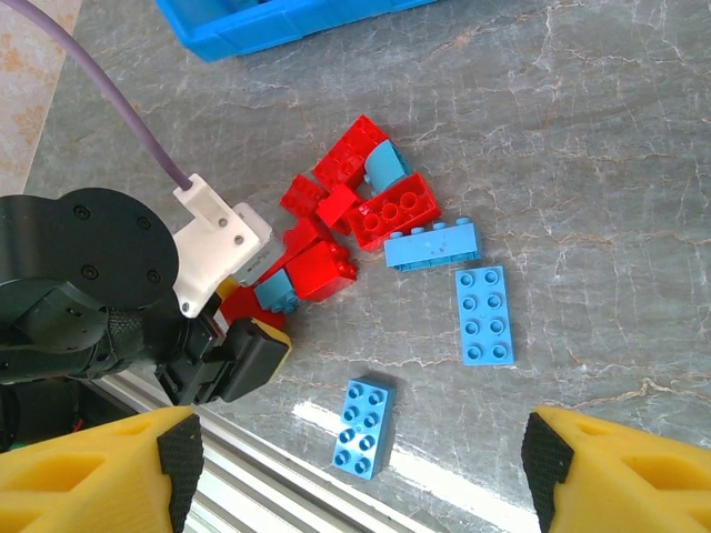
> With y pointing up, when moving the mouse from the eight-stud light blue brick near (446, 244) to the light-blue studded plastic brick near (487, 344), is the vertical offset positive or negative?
negative
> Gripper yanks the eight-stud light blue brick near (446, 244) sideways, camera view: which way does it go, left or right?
left
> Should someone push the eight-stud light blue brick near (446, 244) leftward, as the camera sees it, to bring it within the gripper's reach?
yes
